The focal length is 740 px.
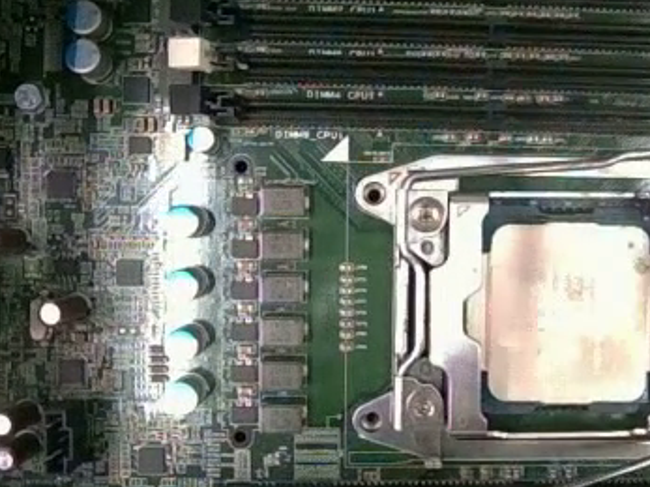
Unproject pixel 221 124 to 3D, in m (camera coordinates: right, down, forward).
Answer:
(-0.024, -0.029, 0.184)

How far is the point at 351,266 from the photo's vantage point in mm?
185

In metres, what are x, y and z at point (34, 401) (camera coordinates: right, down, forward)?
(-0.071, 0.039, 0.192)

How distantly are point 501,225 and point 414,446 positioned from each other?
5.9 centimetres

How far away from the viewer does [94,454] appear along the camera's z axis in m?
0.191

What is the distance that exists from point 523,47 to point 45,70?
0.384 ft

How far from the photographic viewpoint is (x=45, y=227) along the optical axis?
0.190 metres

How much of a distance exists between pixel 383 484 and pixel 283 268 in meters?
0.060

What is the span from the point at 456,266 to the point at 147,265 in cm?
7.6

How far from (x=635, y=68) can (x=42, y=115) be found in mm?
147

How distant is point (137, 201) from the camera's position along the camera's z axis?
18.9 cm

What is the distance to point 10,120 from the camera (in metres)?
0.190

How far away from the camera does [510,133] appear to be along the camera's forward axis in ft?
0.592

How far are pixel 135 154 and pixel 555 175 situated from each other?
0.339 ft

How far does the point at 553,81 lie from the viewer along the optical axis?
179 millimetres

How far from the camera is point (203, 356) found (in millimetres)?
188

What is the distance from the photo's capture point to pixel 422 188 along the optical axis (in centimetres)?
18.2

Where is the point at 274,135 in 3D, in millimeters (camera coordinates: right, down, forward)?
(-12, -26, 186)
